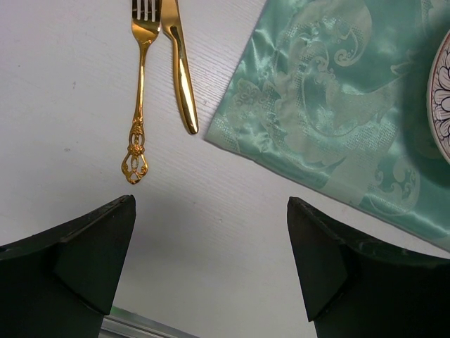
Which is nearer to the fingers' tips: the fork or the flower-patterned plate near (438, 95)?
(1) the fork
(2) the flower-patterned plate
(1)
How much lateral travel brings the tool tip in line with the gold knife?
(1) left 43 mm
(2) right 43 mm
(1)
Does the TCP fall short of the gold knife after 100 mm along its heading?
(1) No
(2) Yes
(2)
